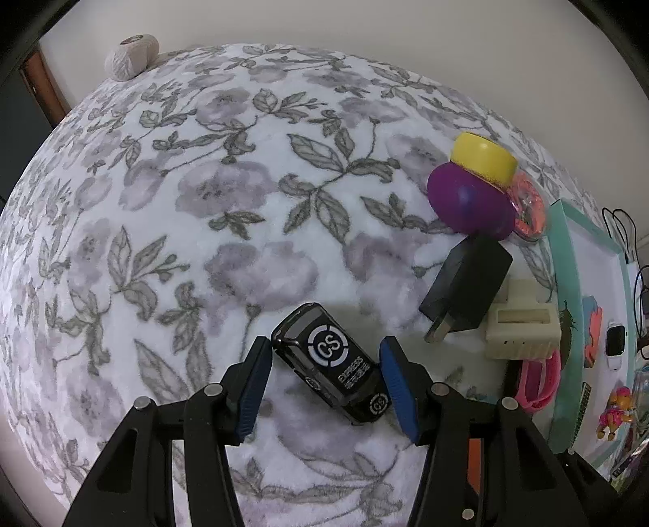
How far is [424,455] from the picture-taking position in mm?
115

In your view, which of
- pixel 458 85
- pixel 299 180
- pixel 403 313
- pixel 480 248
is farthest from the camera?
pixel 458 85

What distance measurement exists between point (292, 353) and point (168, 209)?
0.14 m

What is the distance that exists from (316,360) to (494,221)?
13.4 cm

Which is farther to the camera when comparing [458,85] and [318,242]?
[458,85]

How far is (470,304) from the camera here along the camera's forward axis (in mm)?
109

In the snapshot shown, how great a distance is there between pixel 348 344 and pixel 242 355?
0.06 metres

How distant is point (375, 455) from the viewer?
11.5 centimetres

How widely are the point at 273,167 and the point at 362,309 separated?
119 millimetres

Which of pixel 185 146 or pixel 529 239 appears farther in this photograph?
pixel 185 146

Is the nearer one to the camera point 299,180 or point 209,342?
point 209,342

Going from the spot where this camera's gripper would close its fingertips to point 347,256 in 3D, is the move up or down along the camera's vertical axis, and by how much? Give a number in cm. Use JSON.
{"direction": "up", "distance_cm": 4.9}

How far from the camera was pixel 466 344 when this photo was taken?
0.14 metres

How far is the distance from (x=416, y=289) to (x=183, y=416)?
13.8 centimetres

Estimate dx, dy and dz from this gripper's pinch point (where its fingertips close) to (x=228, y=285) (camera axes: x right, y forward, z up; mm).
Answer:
(-56, 10, 31)

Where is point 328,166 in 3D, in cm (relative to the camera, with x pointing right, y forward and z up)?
(0.4, 17.3, 8.4)

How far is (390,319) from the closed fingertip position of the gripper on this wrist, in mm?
42

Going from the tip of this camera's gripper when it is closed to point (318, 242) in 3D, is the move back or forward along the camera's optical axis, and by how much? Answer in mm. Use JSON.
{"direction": "forward", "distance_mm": 22}

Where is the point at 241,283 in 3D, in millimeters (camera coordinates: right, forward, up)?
(-48, 141, -2)

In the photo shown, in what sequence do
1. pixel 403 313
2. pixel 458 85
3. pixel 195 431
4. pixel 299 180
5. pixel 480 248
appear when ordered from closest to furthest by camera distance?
pixel 195 431, pixel 480 248, pixel 403 313, pixel 299 180, pixel 458 85

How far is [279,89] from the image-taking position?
0.21m

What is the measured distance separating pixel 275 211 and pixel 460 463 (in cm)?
16.1

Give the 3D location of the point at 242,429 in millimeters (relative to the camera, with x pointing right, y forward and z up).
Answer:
(-26, 66, -48)

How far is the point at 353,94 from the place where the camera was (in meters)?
0.21

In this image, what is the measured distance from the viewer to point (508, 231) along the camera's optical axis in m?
0.14

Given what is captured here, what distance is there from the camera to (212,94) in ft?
0.66

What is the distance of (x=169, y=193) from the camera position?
0.16m
